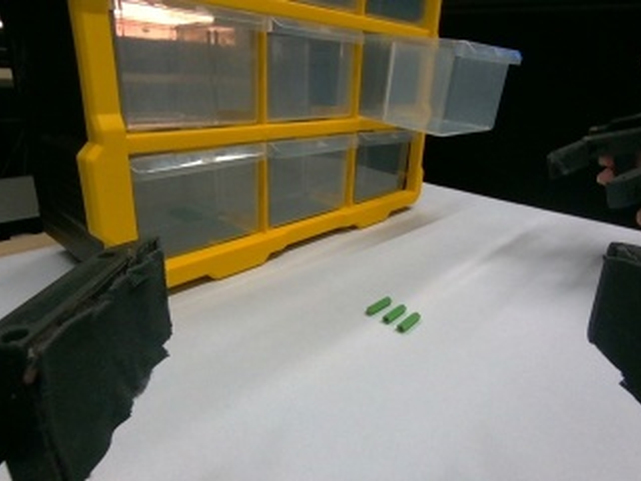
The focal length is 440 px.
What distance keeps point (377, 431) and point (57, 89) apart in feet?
0.96

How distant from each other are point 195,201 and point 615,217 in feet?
3.94

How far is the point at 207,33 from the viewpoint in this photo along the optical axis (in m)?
0.31

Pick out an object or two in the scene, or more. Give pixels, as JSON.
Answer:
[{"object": "pulled-out clear drawer", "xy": [439, 85]}]

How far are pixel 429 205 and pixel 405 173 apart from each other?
0.06m

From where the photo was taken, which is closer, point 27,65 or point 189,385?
point 189,385

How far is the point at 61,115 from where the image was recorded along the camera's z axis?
0.983ft

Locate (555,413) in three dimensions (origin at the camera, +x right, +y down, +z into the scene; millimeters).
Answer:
(130, 96, 233)

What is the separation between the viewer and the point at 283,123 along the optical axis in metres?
0.38

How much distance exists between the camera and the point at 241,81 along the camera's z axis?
0.34 meters

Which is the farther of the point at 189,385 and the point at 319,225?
the point at 319,225

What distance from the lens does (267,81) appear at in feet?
1.17

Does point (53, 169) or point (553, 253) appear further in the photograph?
point (553, 253)

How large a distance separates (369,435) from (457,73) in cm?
30.2

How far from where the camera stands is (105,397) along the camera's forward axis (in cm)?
7.2

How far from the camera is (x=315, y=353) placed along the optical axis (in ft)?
0.91

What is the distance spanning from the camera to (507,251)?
44.8cm

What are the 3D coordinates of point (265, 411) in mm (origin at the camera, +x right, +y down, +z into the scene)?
(-28, 89, 228)
